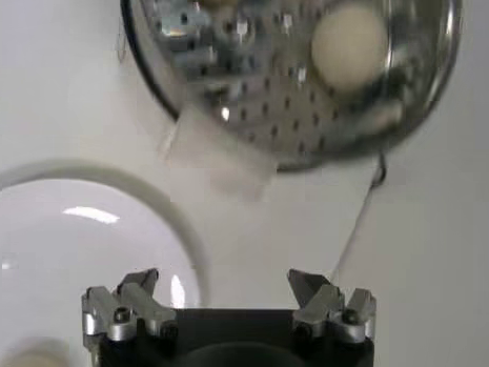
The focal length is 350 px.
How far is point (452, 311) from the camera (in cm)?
58.2
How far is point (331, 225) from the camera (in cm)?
50.8
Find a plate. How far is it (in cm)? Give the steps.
Location: (48, 240)
Endpoints: (42, 180), (44, 349)
Apparent span = sqrt((44 - 42)**2 + (349 - 180)**2) = 169 px
True span ~ 18.8 cm
Distance from the camera = focal length * true span / apparent span = 350 * 18.8 / 169 = 38.9 cm
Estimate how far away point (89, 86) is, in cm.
40.7
